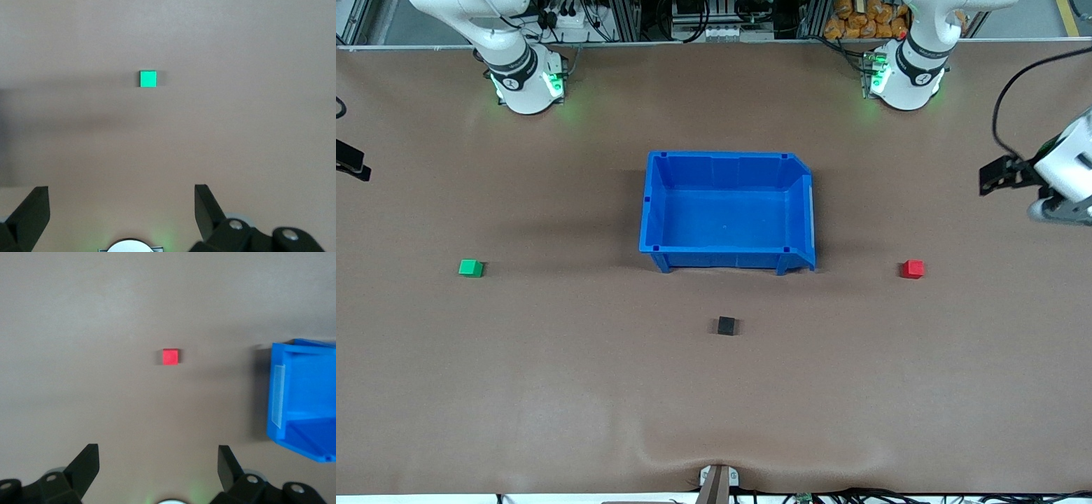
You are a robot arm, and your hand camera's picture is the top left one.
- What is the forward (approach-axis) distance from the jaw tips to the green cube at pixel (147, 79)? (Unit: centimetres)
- around 40.8 cm
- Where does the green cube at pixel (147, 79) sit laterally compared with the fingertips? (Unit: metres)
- right: 0.035 m
